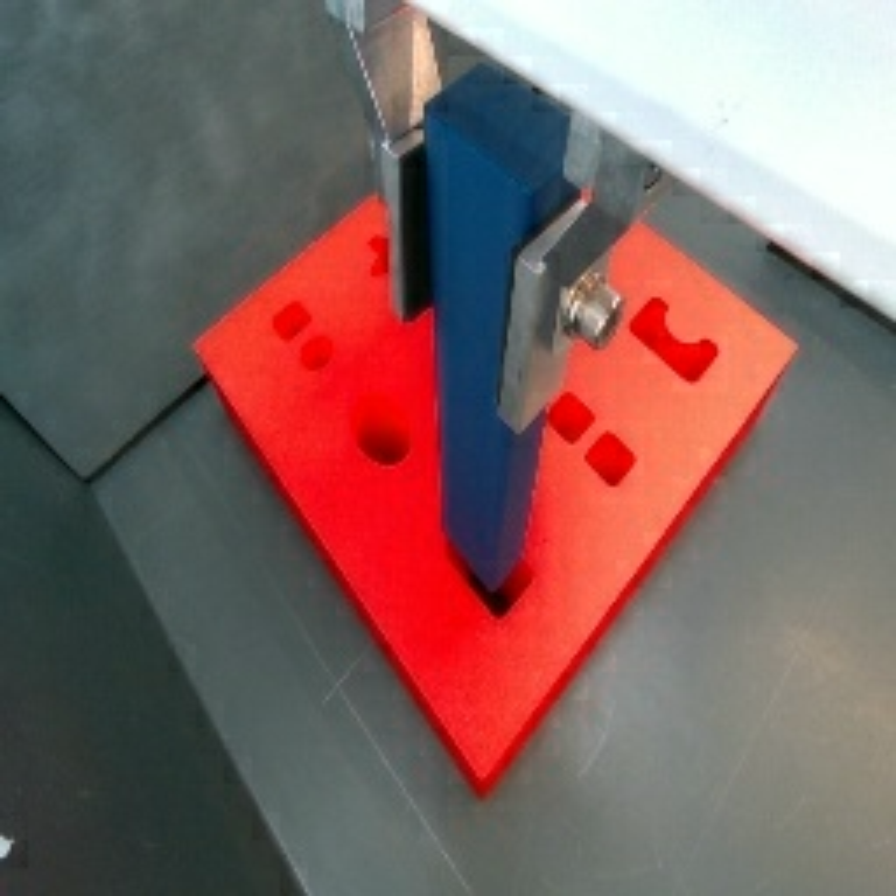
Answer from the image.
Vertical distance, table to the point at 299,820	0.0 centimetres.
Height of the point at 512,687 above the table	4.9 centimetres.
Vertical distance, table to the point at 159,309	3.4 centimetres.
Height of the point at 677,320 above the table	5.0 centimetres.
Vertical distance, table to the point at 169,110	8.7 centimetres.
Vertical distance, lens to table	27.4 centimetres.
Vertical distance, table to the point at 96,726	6.5 centimetres.
